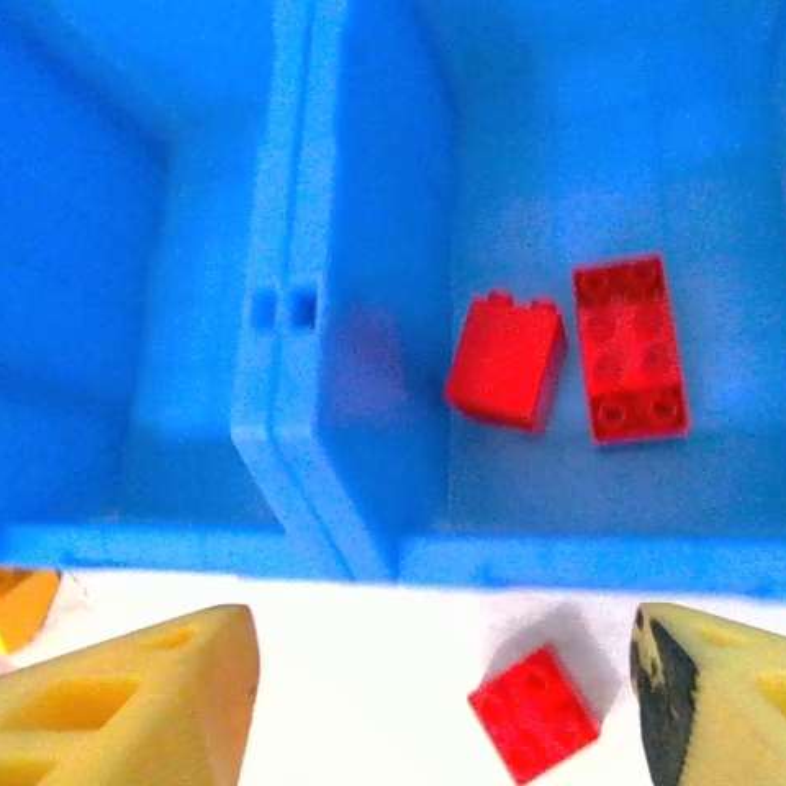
**If the picture loses rows of pixels from its top, does the smaller red block near 508,361 outlast the small red brick near 534,713?**
no

**Suppose the flat red eight-stud brick near 631,347 slid a tiny bit left within the picture. Would its on-screen distance from the smaller red block near 508,361 grow?**
no

**To stop the flat red eight-stud brick near 631,347 from being pushed sideways into the smaller red block near 508,361, which side of the flat red eight-stud brick near 631,347 should a stopper go on, right or left, as the camera sees it?**
left

**A graduated filter darkens the photo progressively toward its bottom edge. Which of the small red brick near 534,713 or the flat red eight-stud brick near 631,347 gets darkened more?**
the small red brick

